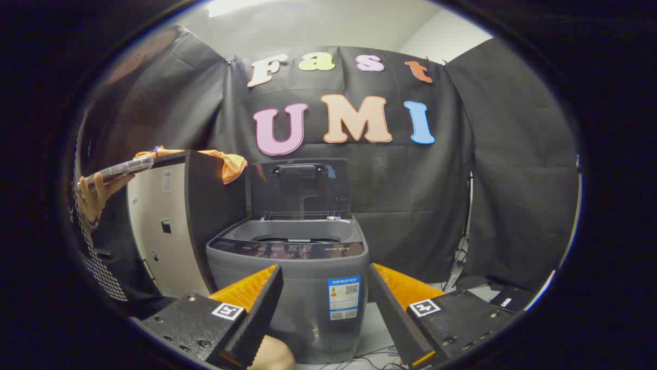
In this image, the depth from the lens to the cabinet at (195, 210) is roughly 296 mm.
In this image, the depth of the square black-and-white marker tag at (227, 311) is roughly 55 mm.
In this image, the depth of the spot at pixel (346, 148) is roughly 831 mm.
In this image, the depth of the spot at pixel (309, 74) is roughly 835 mm.
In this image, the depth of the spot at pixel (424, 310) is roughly 55 mm.
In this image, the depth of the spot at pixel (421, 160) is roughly 804 mm.
